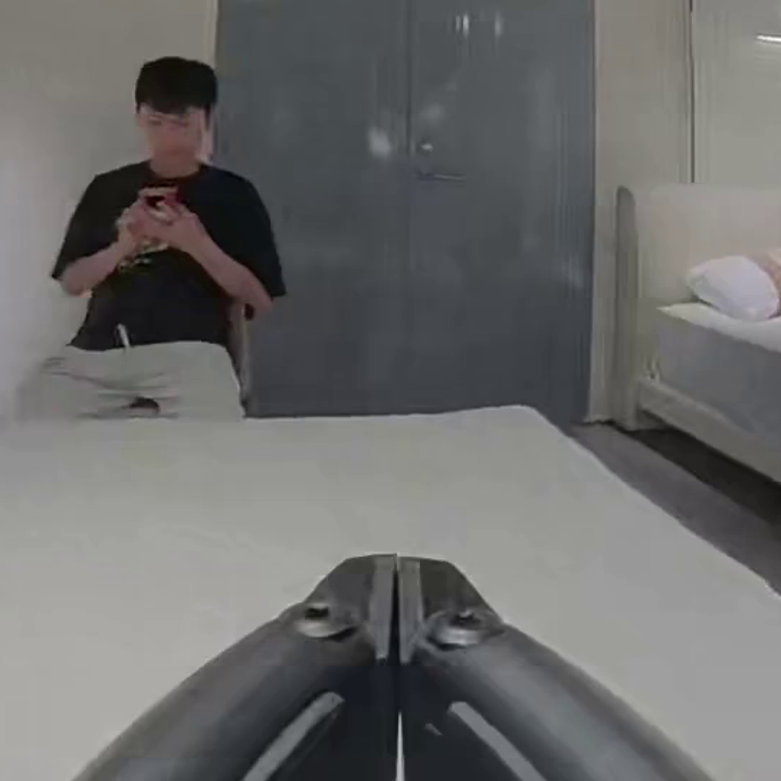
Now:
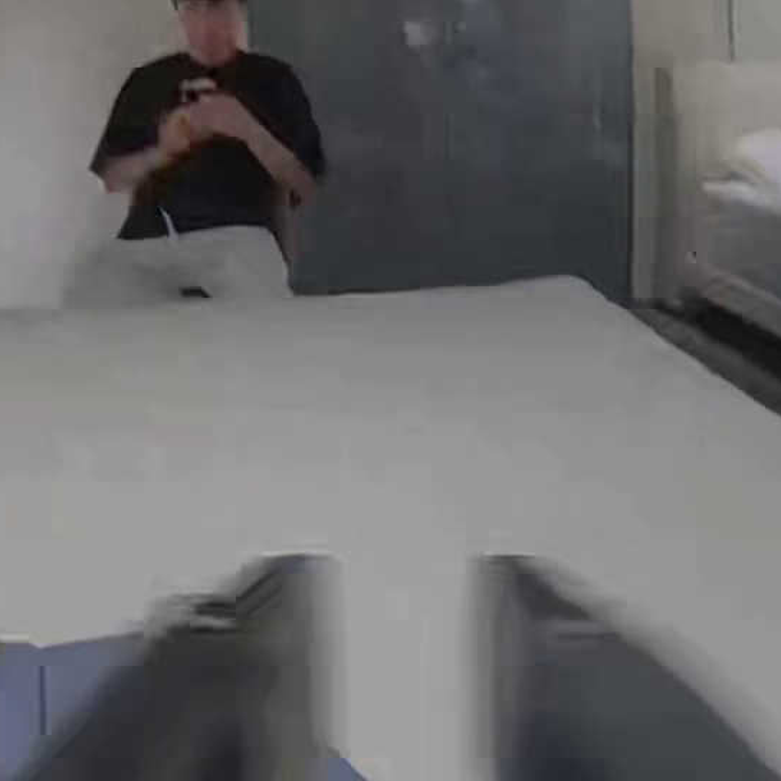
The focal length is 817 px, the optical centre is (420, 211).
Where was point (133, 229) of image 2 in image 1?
[86, 337]
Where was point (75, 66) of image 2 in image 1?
[38, 170]
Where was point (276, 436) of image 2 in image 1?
[222, 561]
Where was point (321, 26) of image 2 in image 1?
[287, 136]
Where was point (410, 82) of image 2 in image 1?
[373, 200]
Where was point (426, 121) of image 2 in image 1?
[387, 239]
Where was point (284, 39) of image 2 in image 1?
[248, 149]
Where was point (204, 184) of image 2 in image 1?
[162, 293]
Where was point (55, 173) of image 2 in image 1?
[12, 275]
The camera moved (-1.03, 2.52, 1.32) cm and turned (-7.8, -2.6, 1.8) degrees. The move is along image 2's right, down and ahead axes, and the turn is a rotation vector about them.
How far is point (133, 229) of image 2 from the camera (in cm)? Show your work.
In image 1: (86, 337)
Lens distortion: too large to triangulate
Depth by eye: about 174.4 cm
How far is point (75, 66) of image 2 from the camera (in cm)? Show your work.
In image 1: (38, 170)
Lens distortion: too large to triangulate
Depth by eye: about 274.7 cm
